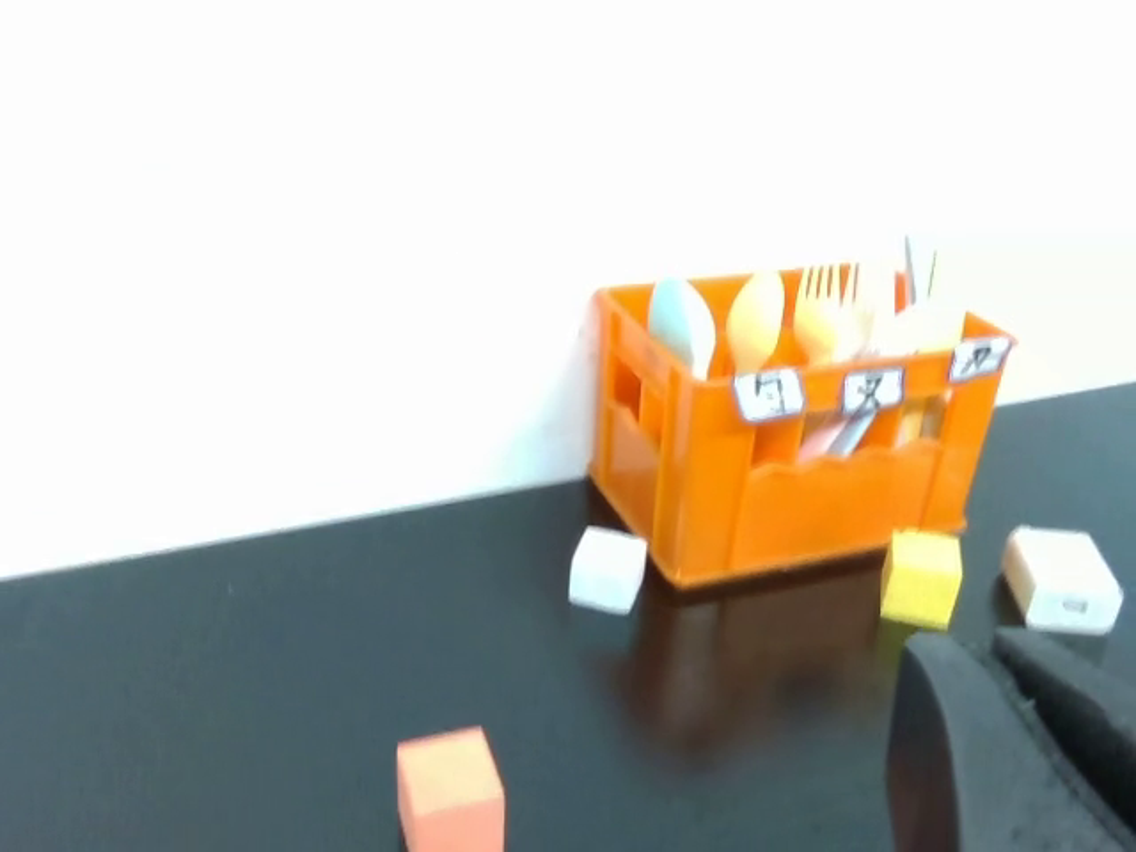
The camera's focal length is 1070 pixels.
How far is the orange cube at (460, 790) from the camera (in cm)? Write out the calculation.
True size ≈ 4.2 cm
Opposite edges: (397, 793), (502, 789)
Apparent size = sqrt((502 - 397)^2 + (793 - 789)^2) = 105 px
Distance = focal length * true size / apparent size = 1070 * 4.2 / 105 = 42.8 cm
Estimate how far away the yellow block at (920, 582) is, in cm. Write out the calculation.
True size ≈ 5.1 cm
Opposite edges: (915, 624), (928, 532)
Apparent size = sqrt((928 - 915)^2 + (624 - 532)^2) = 93 px
Distance = focal length * true size / apparent size = 1070 * 5.1 / 93 = 58.7 cm
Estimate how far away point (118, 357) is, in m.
0.57
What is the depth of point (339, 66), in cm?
54.5
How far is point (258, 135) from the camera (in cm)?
54.6
